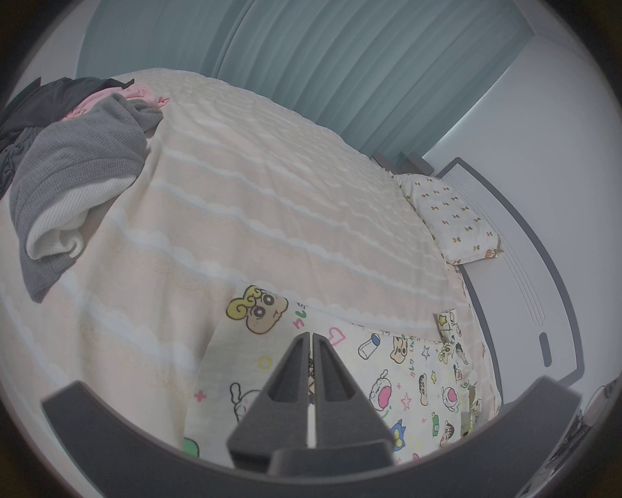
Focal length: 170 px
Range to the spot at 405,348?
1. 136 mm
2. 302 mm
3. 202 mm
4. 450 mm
3.
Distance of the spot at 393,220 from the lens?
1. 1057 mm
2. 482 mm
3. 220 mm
2.
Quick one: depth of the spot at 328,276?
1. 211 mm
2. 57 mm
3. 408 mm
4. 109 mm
1.
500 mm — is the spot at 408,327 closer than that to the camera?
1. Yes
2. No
1.
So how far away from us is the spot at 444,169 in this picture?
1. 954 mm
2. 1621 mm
1.
